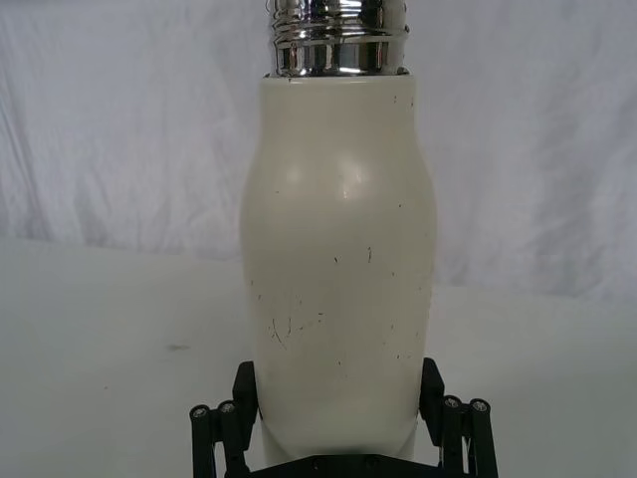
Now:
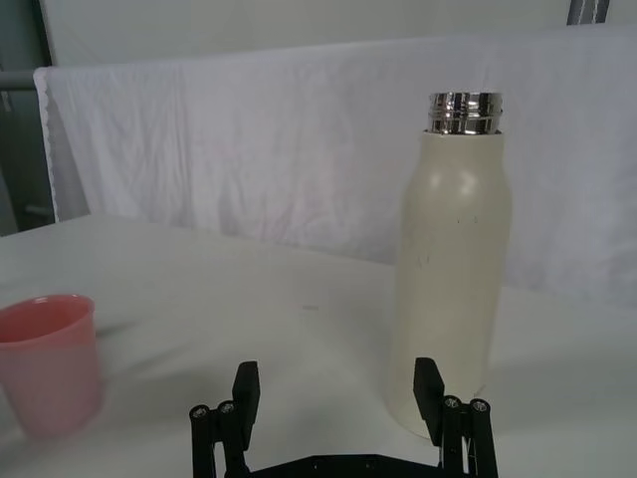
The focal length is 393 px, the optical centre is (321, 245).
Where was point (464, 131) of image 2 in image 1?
[337, 69]
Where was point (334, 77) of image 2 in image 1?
[200, 29]
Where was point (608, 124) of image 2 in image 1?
[530, 81]
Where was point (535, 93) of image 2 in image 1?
[447, 43]
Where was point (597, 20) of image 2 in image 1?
out of view
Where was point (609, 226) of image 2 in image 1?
[536, 201]
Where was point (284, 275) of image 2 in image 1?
[153, 296]
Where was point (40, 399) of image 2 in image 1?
out of view
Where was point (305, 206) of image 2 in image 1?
[184, 200]
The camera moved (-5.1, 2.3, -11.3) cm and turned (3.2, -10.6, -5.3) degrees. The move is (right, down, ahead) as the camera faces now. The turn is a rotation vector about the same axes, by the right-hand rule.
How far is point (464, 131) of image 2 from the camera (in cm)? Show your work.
Match in image 1: (337, 69)
Lens distortion: small
With the camera's turn undone = (337, 69) rotated by (-3.2, 10.6, 5.3) degrees = (425, 96)
Parallax in x = 425 - 464 = -39 px
Pixels from centre = 425 - 321 = 104 px
Depth = (focal length · move right - pixels from centre · move ahead) / parallax = (393 · (-5.1) - 104 · (-11.3)) / (-39) = (-2004.3 - (-1175.2)) / (-39) = -829.1 / (-39) = 21.3 cm
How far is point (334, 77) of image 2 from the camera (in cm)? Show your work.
Match in image 1: (200, 29)
Lens distortion: small
With the camera's turn undone = (200, 29) rotated by (-3.2, 10.6, 5.3) degrees = (296, 57)
Parallax in x = 296 - 334 = -38 px
Pixels from centre = 296 - 321 = -25 px
Depth = (focal length · move right - pixels from centre · move ahead) / parallax = (393 · (-5.1) - (-25) · (-11.3)) / (-38) = (-2004.3 - 282.5) / (-38) = -2286.8 / (-38) = 60.2 cm
